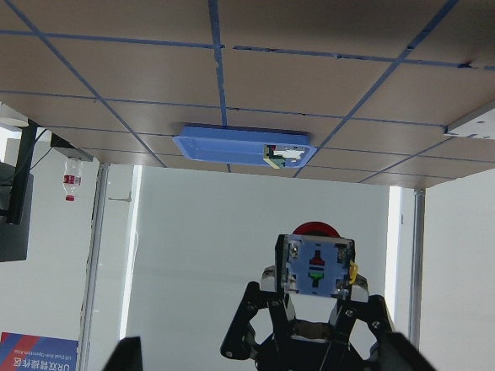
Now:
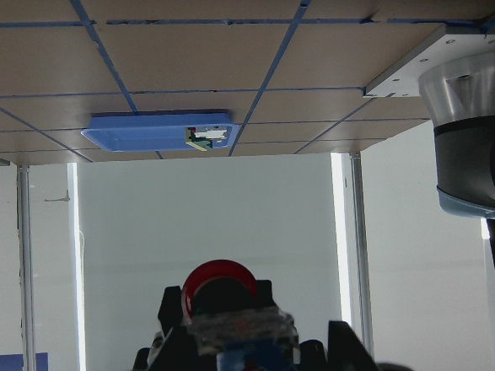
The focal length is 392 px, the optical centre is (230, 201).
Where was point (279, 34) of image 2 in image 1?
[379, 70]
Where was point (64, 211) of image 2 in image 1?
[126, 210]
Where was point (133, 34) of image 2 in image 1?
[251, 59]
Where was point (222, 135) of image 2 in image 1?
[298, 155]
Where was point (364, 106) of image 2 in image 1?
[441, 144]
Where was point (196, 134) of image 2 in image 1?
[275, 152]
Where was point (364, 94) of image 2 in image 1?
[446, 132]
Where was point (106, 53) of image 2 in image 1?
[222, 72]
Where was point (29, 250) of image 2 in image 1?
[98, 241]
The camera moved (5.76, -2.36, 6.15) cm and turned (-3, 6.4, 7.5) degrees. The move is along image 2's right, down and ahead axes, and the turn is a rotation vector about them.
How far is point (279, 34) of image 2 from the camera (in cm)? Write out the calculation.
Match in image 1: (379, 70)
Lens distortion: small
Corrected for the turn = (379, 70) rotated by (3, -6.4, -7.5) degrees = (314, 36)
Parallax in x = 314 - 279 = 35 px
Pixels from centre = 314 - 230 = 84 px
Depth = (focal length · move right - pixels from centre · move ahead) / parallax = (392 · 5.76 - 84 · 6.15) / 35 = (2257.92 - 516.6) / 35 = 1741.32 / 35 = 49.8 cm
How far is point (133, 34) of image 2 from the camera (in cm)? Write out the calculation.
Match in image 1: (251, 59)
Lens distortion: small
Corrected for the turn = (251, 59) rotated by (3, -6.4, -7.5) degrees = (187, 36)
Parallax in x = 187 - 133 = 54 px
Pixels from centre = 187 - 230 = -43 px
Depth = (focal length · move right - pixels from centre · move ahead) / parallax = (392 · 5.76 - (-43) · 6.15) / 54 = (2257.92 - (-264.45)) / 54 = 2522.37 / 54 = 46.7 cm
